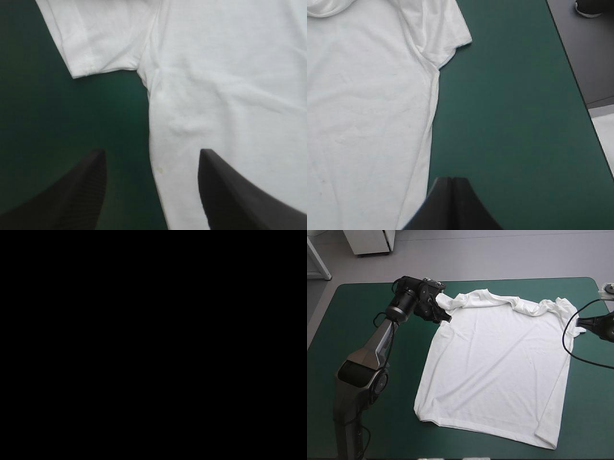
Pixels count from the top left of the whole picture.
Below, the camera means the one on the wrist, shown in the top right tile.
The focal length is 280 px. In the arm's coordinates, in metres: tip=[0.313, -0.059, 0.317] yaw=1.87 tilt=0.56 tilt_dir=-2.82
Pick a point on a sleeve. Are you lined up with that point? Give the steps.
Sleeve: at (437, 34)
Spot straight below the gripper: (449, 186)
Error right in the image ≈ -0.022 m
Error up in the image ≈ 0.204 m
Image right, in the arm's axes = (cos(yaw), sin(yaw)) = (cos(1.87), sin(1.87)) = (-0.295, 0.956)
Image up, in the arm's axes = (-sin(yaw), cos(yaw)) = (-0.956, -0.295)
Move = error right · image right + error up · image up = -0.022 · (-0.295, 0.956) + 0.204 · (-0.956, -0.295) = (-0.189, -0.081) m
New position = tip + move = (0.313, -0.059) + (-0.189, -0.081) = (0.124, -0.140) m
Distance to move = √((-0.189)² + (-0.081)²) = 0.206 m
Lined up (within 0.02 m)? 0.206 ≥ 0.02, so no
